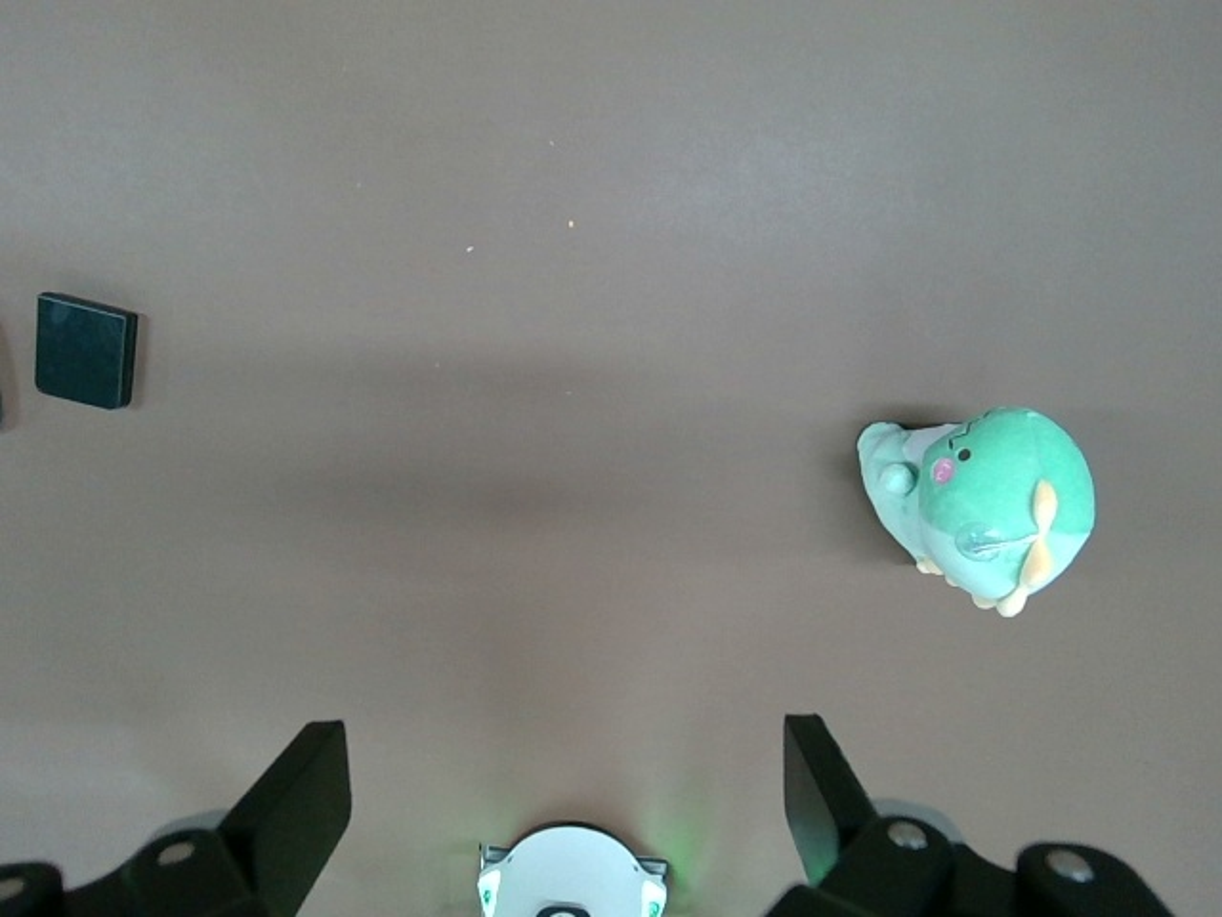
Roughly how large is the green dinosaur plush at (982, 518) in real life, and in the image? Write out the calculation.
Real size ≈ 12.4 cm
Endpoints: (970, 419), (993, 608)
Apparent size = √((993 − 970)² + (608 − 419)²) = 190 px
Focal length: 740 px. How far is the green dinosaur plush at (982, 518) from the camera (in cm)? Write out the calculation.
Distance = focal length × real size ÷ apparent size = 740 × 12.4 ÷ 190 = 48.3 cm
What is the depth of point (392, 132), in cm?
56.4
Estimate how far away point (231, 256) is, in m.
0.59
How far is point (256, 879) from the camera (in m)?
0.11
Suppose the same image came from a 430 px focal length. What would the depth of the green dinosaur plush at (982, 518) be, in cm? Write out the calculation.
Distance = focal length × real size ÷ apparent size = 430 × 12.4 ÷ 190 = 28.1 cm
